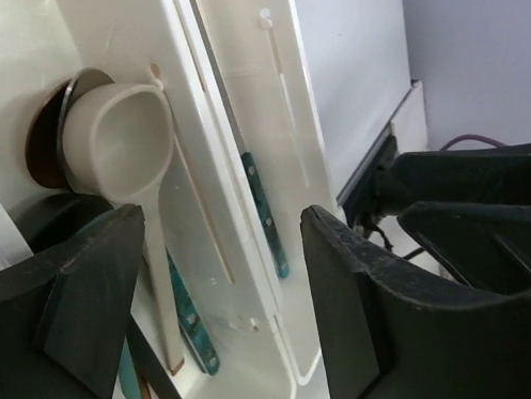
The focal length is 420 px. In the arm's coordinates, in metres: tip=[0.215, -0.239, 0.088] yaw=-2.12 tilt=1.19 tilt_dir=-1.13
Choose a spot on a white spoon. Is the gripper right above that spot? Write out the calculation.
White spoon: pixel (121, 151)
Going straight down, the gripper lands at: (89, 200)
Gap right in the picture ≈ -0.010 m (as if seen from straight overhead; perspective puts the point's pixel right of the landing spot)
Gap up in the picture ≈ 0.022 m
Picture right, in the arm's axes = (cos(yaw), sin(yaw)) = (cos(-2.12), sin(-2.12)) = (-0.522, -0.853)
Picture up, in the arm's axes = (-sin(yaw), cos(yaw)) = (0.853, -0.522)
Move = gap right × picture right + gap up × picture up = -0.010 × (-0.522, -0.853) + 0.022 × (0.853, -0.522) = (0.024, -0.003) m
Target = tip + move = (0.215, -0.239) + (0.024, -0.003) = (0.239, -0.242) m
Distance to move = √(0.024² + (-0.003)²) = 0.024 m
Lined up (within 0.02 m)? 0.024 ≥ 0.02, so no
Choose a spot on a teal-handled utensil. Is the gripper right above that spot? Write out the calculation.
Teal-handled utensil: pixel (185, 307)
Going straight down, the gripper lands at: (89, 200)
Gap right in the picture ≈ 0.058 m
Gap up in the picture ≈ -0.066 m
Picture right, in the arm's axes = (cos(yaw), sin(yaw)) = (cos(-2.12), sin(-2.12)) = (-0.522, -0.853)
Picture up, in the arm's axes = (-sin(yaw), cos(yaw)) = (0.853, -0.522)
Move = gap right × picture right + gap up × picture up = 0.058 × (-0.522, -0.853) + (-0.066) × (0.853, -0.522) = (-0.087, -0.015) m
Target = tip + move = (0.215, -0.239) + (-0.087, -0.015) = (0.128, -0.254) m
Distance to move = √((-0.087)² + (-0.015)²) = 0.088 m
Lined up (within 0.02 m)? 0.088 ≥ 0.02, so no
